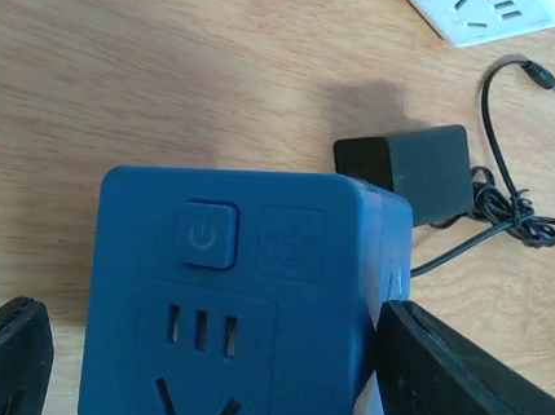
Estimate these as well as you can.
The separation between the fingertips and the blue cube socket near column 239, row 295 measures 0.014m.
